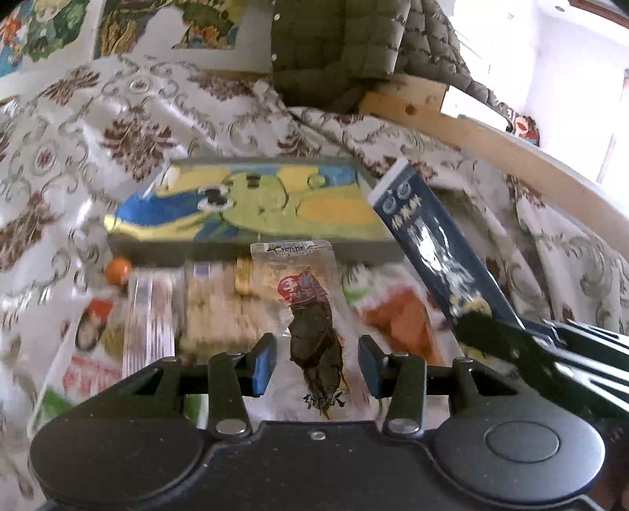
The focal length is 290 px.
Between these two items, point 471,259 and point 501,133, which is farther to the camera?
point 501,133

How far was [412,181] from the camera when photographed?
184mm

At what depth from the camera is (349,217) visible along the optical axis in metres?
0.417

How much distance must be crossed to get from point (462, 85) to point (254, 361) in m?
0.891

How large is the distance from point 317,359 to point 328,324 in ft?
0.063

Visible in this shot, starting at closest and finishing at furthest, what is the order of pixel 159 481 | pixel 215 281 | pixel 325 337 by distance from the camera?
pixel 159 481, pixel 325 337, pixel 215 281

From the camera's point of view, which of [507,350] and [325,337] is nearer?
[507,350]

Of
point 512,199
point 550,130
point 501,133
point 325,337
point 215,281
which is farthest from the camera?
point 550,130

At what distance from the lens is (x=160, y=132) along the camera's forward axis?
46.6 centimetres

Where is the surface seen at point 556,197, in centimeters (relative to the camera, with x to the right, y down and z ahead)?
(39.0, -12.0, 35.3)

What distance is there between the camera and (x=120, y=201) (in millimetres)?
385

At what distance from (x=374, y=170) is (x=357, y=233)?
15.9cm

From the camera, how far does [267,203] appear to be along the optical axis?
16.70 inches

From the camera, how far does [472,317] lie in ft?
0.459

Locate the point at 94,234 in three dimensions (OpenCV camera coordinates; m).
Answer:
(-0.291, -0.048, 0.299)

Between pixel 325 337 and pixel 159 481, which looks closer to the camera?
pixel 159 481

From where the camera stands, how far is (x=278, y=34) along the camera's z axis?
0.658 metres

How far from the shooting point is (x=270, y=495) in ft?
0.133

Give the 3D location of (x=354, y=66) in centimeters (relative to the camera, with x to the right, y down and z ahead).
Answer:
(8.7, -48.9, 57.6)

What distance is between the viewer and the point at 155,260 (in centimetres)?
28.6

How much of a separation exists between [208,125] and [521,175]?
0.608 metres

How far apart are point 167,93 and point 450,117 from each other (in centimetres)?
61.3

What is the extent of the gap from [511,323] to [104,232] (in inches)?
16.90
